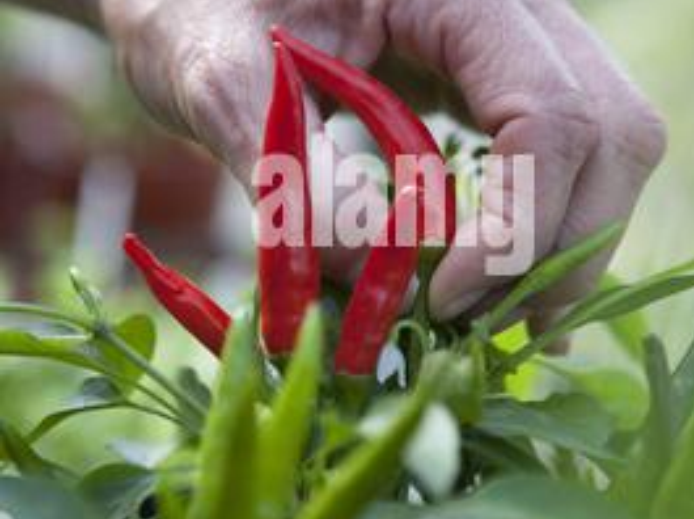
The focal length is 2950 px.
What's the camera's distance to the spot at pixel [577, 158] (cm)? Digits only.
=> 72
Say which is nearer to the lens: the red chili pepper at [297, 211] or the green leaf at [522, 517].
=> green leaf
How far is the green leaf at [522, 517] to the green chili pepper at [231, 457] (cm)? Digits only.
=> 5
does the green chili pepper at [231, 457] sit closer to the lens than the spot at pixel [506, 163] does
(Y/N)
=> Y.
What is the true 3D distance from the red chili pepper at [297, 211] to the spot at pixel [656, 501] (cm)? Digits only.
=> 11
